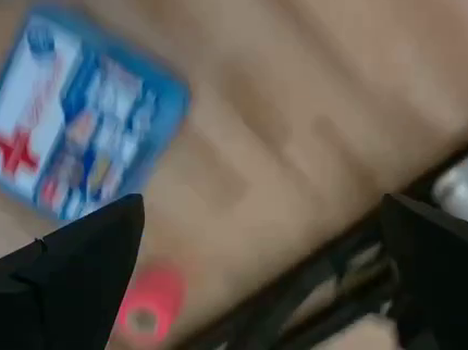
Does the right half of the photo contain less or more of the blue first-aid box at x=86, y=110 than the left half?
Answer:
less
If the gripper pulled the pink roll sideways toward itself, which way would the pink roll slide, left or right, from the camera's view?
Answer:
right
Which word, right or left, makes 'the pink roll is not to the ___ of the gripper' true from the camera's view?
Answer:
right
